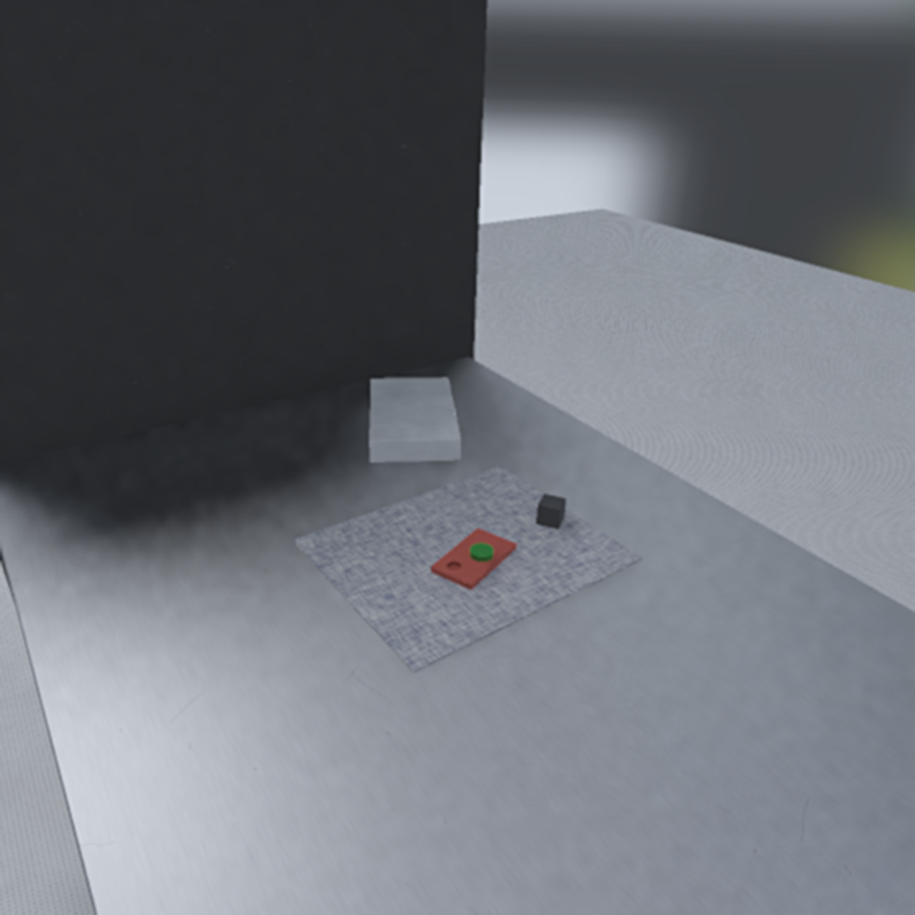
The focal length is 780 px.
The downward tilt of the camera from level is 29°.
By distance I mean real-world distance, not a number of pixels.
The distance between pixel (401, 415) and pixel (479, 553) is 332 mm.
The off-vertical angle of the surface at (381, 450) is 1°.
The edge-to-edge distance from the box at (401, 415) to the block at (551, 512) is 169 mm.
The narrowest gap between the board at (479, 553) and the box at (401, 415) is 183 mm.
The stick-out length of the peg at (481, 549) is 7 mm.
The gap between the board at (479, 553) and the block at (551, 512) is 58 mm.
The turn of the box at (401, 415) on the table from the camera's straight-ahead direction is 6°.
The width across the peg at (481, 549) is 27 mm.
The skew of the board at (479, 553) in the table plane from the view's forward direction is 34°.
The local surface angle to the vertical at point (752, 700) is 90°.
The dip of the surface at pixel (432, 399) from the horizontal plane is 0°.
